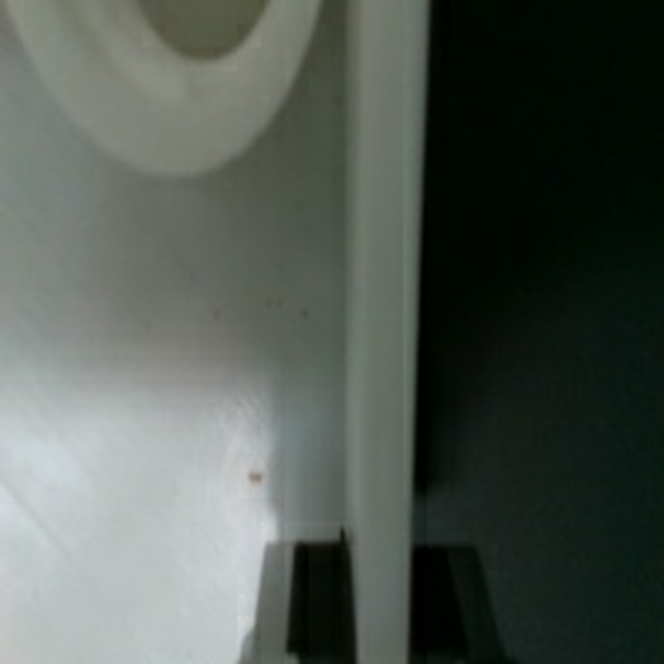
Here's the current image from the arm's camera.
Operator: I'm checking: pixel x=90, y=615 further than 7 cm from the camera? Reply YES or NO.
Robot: YES
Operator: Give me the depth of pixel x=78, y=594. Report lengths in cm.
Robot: 12.2 cm
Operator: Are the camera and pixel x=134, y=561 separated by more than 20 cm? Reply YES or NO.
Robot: NO
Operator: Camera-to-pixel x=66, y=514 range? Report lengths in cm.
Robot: 11.7 cm
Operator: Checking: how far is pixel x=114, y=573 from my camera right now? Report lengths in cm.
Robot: 12.1 cm
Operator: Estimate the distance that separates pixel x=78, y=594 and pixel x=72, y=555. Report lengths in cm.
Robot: 0.7 cm
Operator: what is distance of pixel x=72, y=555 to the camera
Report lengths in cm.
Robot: 12.0 cm
